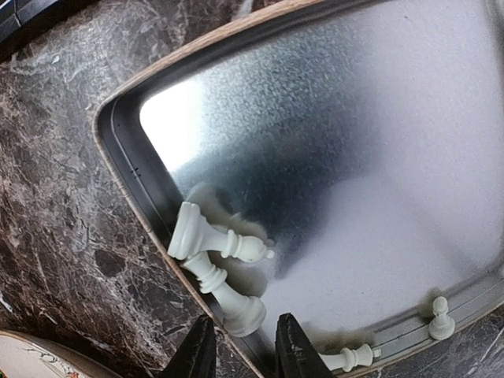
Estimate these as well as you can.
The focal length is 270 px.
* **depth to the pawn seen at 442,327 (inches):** 4.1
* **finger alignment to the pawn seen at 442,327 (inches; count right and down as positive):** (+4.2, +1.0)
